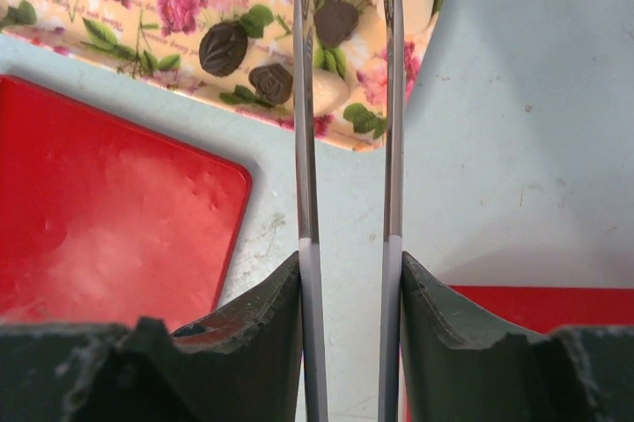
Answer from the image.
For someone facing the lens head-on, which arm, right or left, would have to reach across their body to touch the flower-print tray @ (135, 37)? -> left
Is the red lid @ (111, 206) more or less of a hazard to an arm working on the left side of the view than to one on the right? -> more
